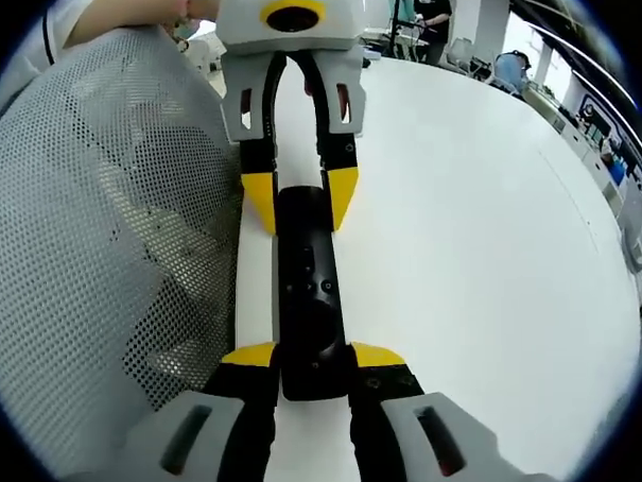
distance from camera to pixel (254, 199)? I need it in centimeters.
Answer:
14.5 centimeters
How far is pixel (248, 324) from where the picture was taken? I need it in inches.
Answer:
5.3 inches
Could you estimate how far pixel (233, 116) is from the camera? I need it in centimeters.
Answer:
11.8 centimeters
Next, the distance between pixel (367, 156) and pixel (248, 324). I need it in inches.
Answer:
7.6 inches
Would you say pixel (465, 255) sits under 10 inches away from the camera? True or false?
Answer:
True
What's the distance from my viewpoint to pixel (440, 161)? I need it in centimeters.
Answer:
22.0 centimeters
